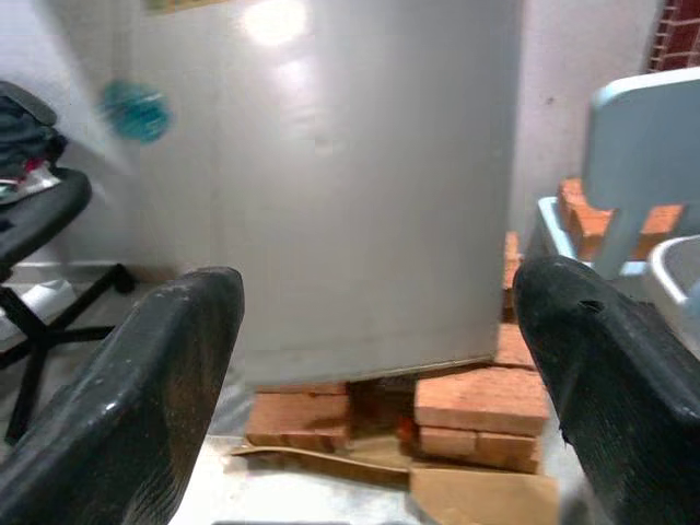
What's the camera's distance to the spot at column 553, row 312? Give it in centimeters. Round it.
8 cm from the camera.

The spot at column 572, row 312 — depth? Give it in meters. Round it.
The spot at column 572, row 312 sits about 0.08 m away.

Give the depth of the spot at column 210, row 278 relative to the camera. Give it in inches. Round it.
Looks like 3 in.

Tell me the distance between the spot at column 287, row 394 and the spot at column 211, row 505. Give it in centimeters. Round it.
My estimate is 25 cm.

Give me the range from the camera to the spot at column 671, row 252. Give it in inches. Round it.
Somewhere near 23 in.

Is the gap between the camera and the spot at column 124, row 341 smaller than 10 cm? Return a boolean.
True

